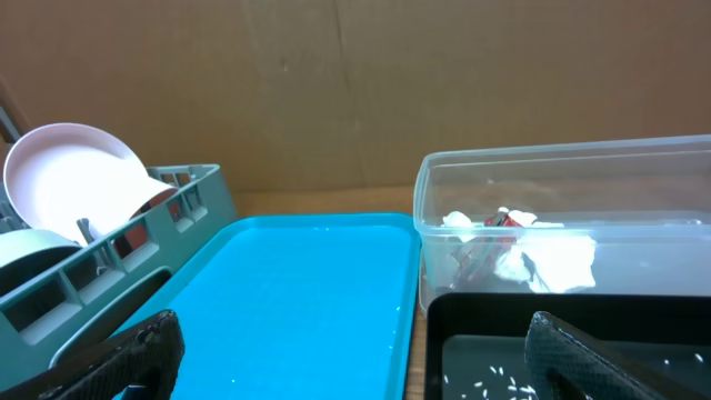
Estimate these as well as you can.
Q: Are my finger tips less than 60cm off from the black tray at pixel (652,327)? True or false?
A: true
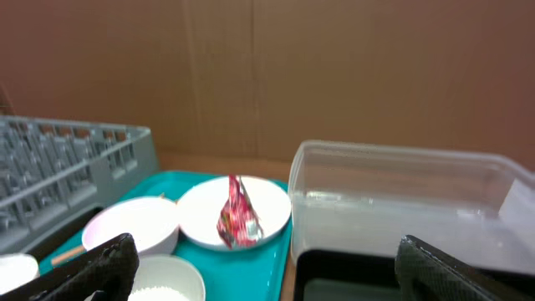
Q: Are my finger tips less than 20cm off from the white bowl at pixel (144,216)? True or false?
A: false
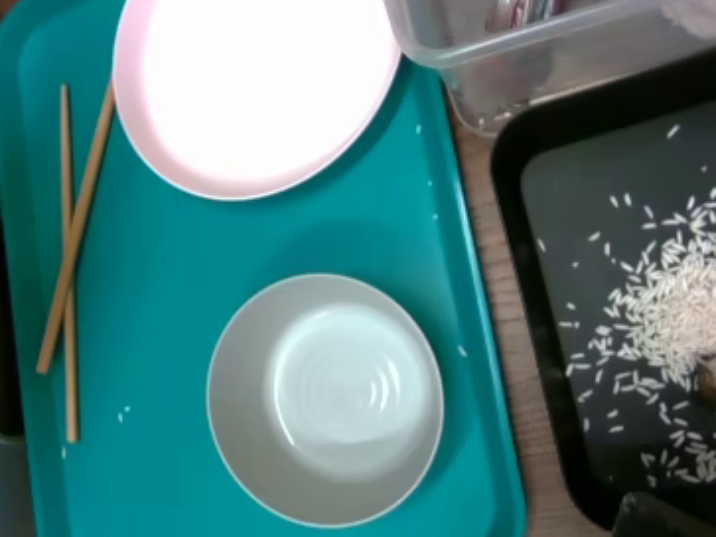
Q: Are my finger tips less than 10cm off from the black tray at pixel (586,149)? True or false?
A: false
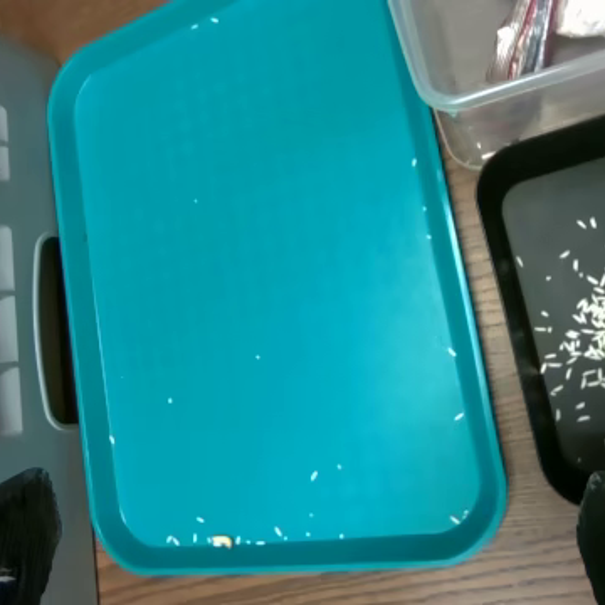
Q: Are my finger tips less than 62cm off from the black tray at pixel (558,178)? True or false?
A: true
